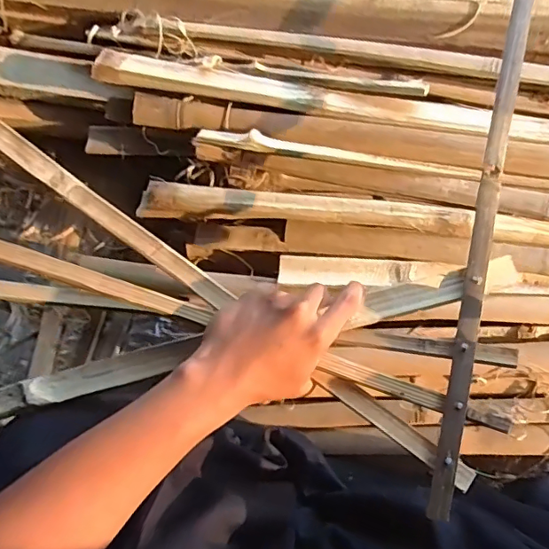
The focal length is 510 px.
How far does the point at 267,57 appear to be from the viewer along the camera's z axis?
0.634 m

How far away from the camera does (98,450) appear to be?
35.9 cm

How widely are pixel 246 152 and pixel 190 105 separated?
0.296ft

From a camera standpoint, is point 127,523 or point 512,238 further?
point 512,238

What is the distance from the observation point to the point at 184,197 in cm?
60.1

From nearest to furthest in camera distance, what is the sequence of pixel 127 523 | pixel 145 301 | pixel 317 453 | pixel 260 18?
pixel 127 523 < pixel 145 301 < pixel 317 453 < pixel 260 18

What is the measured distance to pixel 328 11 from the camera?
62.2cm

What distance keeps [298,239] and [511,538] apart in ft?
1.227

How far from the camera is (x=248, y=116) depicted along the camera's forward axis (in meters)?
0.611

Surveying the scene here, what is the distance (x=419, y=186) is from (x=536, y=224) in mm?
127

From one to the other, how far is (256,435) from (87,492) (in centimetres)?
22.0

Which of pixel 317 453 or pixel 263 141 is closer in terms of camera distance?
pixel 317 453

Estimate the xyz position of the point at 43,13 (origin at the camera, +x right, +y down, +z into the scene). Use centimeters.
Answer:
(-28.1, -31.8, 73.3)

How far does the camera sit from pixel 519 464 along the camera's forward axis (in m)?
0.539

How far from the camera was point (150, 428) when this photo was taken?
0.368 metres

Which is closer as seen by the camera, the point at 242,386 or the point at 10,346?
the point at 242,386

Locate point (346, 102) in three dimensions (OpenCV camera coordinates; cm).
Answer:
(8.2, -18.2, 57.8)

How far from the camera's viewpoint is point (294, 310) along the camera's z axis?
0.397 m

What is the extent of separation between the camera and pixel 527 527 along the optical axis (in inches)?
16.20

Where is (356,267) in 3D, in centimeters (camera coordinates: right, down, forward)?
(9.2, -0.5, 55.4)

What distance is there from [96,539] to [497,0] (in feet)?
2.101

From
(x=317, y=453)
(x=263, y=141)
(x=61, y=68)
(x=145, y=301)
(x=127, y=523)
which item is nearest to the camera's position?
(x=127, y=523)

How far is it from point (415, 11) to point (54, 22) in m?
0.449
